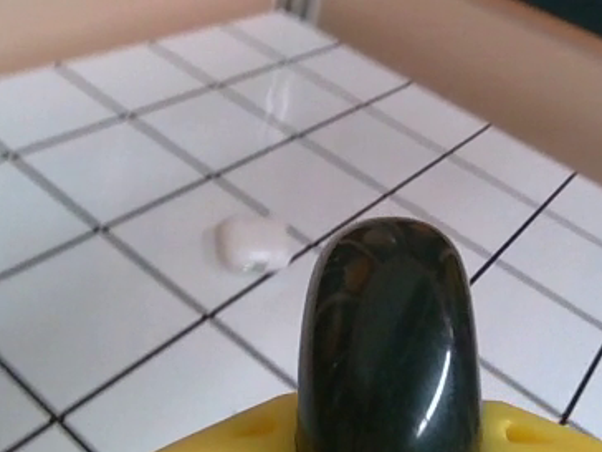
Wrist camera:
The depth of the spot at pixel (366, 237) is 7.7 cm.
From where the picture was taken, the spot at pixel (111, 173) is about 49.0 cm away.
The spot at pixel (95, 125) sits 53.3 cm from the camera.
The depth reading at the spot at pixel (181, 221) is 46.4 cm.
